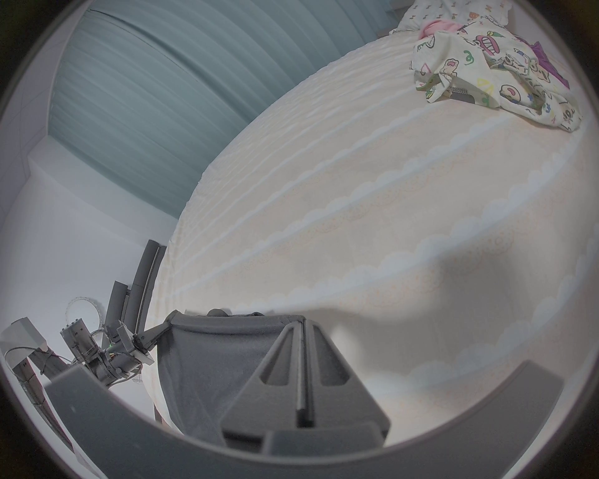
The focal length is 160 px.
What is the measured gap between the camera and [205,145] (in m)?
1.265

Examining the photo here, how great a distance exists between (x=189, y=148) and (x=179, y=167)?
0.271 metres

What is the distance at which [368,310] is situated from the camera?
10.2cm

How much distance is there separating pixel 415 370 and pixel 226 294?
0.226 meters

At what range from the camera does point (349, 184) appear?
0.162m

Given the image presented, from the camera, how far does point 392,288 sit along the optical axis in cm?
9.9

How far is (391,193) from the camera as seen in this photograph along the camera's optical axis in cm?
12.8

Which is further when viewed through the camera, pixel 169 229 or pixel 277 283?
pixel 169 229

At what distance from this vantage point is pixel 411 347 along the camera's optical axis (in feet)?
0.246

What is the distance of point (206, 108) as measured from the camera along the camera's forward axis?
3.230ft

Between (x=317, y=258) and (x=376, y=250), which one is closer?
(x=376, y=250)

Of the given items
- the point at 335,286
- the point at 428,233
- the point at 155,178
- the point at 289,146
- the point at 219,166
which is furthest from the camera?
the point at 155,178

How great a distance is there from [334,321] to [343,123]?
0.278 metres

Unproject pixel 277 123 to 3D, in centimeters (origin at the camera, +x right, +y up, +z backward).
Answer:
(-6.9, 37.5, -45.2)

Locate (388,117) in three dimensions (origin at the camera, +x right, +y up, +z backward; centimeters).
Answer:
(12.0, 16.3, -16.7)

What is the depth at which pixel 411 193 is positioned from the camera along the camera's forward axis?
116 mm

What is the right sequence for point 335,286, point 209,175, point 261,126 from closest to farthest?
point 335,286 → point 261,126 → point 209,175

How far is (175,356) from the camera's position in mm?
187

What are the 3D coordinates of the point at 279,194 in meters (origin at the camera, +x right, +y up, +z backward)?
(-0.030, 0.068, -0.236)

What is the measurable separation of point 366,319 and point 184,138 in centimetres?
184.1

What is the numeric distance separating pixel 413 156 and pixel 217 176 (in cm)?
72.0

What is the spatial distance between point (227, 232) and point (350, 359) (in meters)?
0.281

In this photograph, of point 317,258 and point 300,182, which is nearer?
point 317,258
